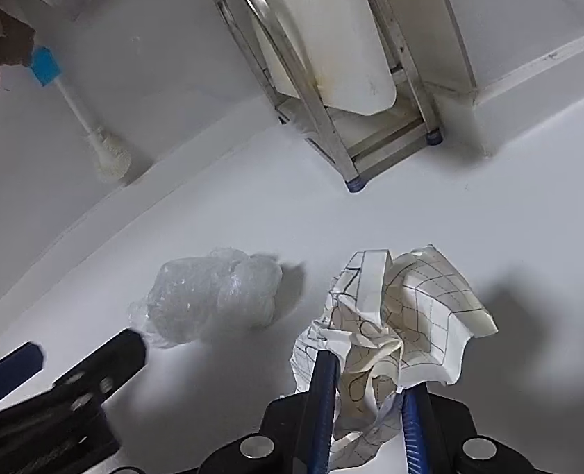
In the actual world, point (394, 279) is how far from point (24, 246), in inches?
around 20.4 in

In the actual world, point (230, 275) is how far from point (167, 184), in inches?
around 11.6 in

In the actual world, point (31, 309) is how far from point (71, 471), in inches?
around 18.8 in

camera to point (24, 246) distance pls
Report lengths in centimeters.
around 47.7 cm

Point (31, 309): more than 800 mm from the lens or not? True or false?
false

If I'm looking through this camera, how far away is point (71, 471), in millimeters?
around 111 mm

